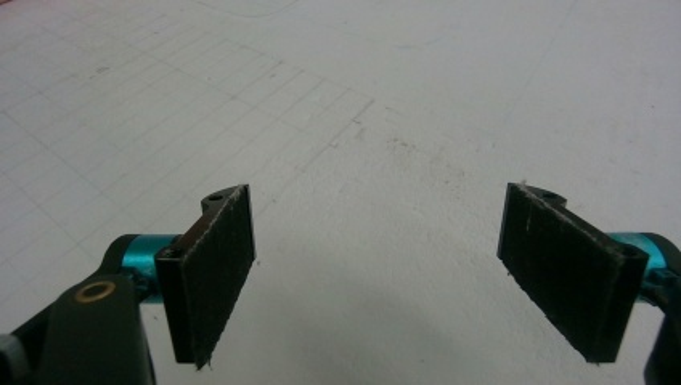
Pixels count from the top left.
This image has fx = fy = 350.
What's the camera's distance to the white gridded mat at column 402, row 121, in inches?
8 in
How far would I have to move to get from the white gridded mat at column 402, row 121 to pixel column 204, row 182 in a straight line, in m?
0.12 m
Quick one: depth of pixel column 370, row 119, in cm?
21 cm
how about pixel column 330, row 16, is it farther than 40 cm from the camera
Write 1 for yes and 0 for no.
0
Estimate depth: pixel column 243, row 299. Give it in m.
0.15 m
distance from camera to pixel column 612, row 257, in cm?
6 cm
